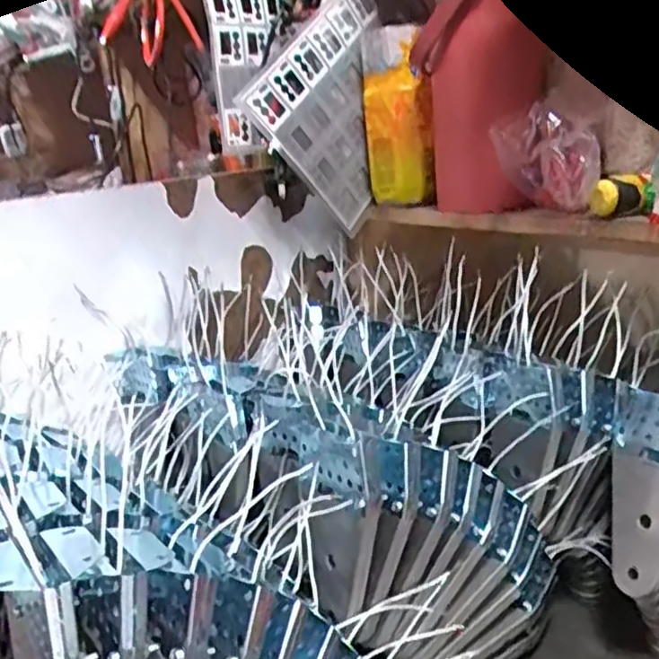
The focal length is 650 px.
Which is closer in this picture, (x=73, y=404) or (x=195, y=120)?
(x=73, y=404)

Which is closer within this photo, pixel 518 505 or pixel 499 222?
pixel 518 505

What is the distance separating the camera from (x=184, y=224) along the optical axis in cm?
64.3

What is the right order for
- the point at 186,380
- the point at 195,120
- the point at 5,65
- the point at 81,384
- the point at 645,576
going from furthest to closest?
the point at 5,65 > the point at 195,120 > the point at 81,384 > the point at 186,380 > the point at 645,576

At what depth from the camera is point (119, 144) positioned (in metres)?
1.124

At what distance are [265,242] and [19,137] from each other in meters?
1.234

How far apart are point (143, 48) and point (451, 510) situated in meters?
0.782

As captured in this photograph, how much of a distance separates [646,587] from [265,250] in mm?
472

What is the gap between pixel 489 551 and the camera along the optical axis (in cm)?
44.1

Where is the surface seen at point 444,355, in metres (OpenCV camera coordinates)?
(0.103, 0.024, 0.579)

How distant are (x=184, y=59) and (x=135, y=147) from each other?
0.204m

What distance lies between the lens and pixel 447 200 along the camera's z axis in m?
0.618

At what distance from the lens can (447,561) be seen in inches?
16.76

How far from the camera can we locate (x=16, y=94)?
5.237 ft

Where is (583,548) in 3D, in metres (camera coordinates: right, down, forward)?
(0.199, 0.171, 0.509)

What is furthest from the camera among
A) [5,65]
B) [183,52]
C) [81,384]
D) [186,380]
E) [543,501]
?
[5,65]

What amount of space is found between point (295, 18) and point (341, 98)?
10.1 cm

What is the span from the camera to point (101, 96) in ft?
3.774

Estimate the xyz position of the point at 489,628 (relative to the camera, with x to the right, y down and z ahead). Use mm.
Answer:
(112, 209, 453)

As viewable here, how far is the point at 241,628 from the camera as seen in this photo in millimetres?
328

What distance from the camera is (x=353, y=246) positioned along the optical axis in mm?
736

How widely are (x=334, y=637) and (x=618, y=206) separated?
35.6 cm

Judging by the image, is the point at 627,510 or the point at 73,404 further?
the point at 73,404
